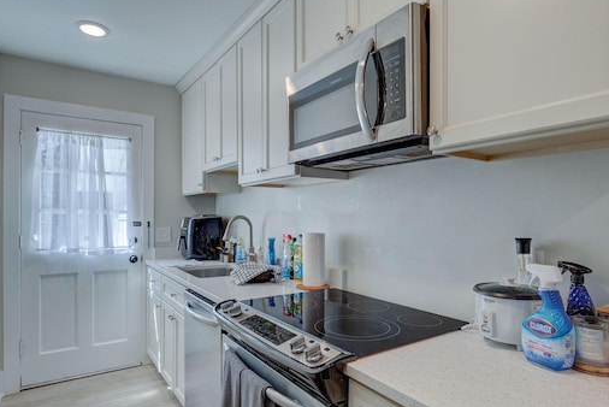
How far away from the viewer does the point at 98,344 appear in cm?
299

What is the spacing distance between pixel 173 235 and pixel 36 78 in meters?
1.56

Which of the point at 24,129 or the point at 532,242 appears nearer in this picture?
the point at 532,242

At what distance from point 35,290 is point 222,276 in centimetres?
154

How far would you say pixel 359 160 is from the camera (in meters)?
1.52

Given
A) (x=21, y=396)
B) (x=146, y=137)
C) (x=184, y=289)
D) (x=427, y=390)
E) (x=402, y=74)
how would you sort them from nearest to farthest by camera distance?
(x=427, y=390)
(x=402, y=74)
(x=184, y=289)
(x=21, y=396)
(x=146, y=137)

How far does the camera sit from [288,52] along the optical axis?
181 centimetres

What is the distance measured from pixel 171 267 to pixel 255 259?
613 millimetres

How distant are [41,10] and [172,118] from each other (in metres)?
1.33

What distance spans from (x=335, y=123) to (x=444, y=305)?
82 cm

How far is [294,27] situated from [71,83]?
219 centimetres

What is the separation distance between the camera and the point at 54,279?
2890mm

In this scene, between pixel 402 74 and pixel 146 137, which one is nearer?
pixel 402 74

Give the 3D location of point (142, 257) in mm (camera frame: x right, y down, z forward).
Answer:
(-1405, 474, 3232)

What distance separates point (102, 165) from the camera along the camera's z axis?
3.09m

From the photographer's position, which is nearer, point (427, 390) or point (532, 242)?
point (427, 390)

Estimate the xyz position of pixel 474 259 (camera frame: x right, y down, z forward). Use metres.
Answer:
(0.61, 0.20, 1.28)

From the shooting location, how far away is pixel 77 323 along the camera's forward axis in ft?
9.64

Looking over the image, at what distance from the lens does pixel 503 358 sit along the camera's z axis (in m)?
0.95

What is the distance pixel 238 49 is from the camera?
2332 millimetres

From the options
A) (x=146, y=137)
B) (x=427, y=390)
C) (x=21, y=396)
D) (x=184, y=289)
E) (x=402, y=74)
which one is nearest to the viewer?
(x=427, y=390)

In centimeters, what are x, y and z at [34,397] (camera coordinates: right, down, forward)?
(-191, 138, 260)

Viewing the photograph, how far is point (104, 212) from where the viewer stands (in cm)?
306
